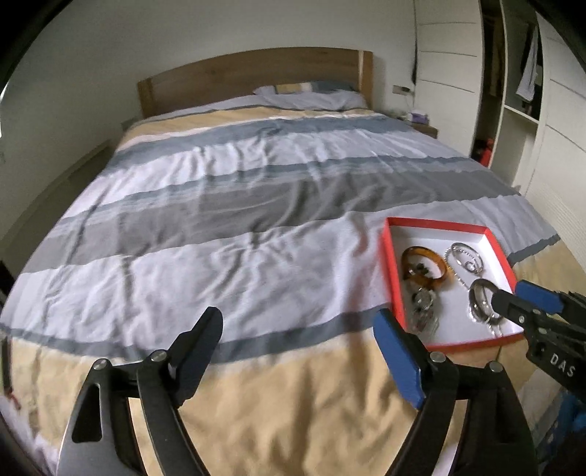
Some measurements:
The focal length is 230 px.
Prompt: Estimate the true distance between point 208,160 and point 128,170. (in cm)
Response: Close to 44.0 cm.

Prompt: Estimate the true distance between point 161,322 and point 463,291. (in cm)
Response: Close to 41.3 cm.

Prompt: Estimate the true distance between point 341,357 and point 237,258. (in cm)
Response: Close to 19.8 cm.

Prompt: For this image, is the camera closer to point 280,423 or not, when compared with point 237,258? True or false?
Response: true

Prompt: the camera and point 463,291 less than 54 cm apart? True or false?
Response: true

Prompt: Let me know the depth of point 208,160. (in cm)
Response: I'd say 63.1 cm.

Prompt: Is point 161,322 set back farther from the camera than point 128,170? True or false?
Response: false

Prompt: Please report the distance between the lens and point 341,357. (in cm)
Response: Point 341,357 sits about 20.3 cm away.

